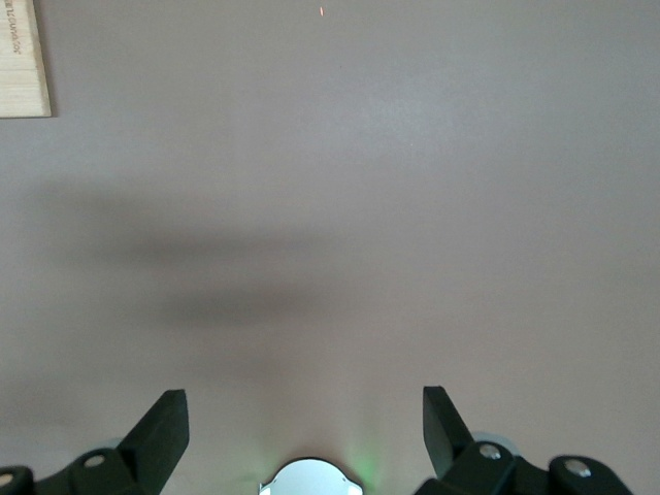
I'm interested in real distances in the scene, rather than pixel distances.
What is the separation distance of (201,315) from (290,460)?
1.029 feet

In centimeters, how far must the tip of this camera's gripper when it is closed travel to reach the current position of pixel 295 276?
48.7

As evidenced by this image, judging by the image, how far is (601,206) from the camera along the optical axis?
0.617 meters

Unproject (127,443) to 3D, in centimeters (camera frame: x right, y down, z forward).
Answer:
(-5.9, 5.6, 11.4)

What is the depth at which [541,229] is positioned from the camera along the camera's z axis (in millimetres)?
626

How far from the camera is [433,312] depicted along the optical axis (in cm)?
65.8

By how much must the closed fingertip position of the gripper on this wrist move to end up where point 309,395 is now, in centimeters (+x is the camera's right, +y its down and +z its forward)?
(-2.9, 19.5, 52.9)

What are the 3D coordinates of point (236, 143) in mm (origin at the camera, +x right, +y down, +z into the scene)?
(-146, -160, 606)

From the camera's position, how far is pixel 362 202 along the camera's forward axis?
62.2cm

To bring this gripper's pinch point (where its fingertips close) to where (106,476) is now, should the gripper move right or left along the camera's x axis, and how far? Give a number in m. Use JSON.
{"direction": "left", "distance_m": 0.045}

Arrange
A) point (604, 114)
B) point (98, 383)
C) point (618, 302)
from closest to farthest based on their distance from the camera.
point (604, 114) < point (618, 302) < point (98, 383)

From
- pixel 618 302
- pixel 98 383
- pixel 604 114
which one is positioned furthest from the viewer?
pixel 98 383

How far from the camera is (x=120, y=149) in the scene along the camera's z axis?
0.611 meters

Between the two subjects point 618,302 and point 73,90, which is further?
point 618,302

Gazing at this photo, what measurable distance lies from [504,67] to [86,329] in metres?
0.787

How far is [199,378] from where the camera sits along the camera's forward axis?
0.689 metres

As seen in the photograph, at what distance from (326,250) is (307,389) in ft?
0.817

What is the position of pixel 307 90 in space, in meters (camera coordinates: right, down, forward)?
(-0.037, -0.235, 0.589)

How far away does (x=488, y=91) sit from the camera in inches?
23.03

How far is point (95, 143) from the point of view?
61.0 centimetres

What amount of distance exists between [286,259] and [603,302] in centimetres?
52.4

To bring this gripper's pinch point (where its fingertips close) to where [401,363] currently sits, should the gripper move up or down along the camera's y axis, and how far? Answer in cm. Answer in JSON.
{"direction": "down", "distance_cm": 13.5}

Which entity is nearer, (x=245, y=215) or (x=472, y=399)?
(x=245, y=215)

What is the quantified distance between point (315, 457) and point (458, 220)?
0.490m

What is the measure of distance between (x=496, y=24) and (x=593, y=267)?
404 mm

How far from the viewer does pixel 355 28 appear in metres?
0.570

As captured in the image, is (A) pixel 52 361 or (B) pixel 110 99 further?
(A) pixel 52 361
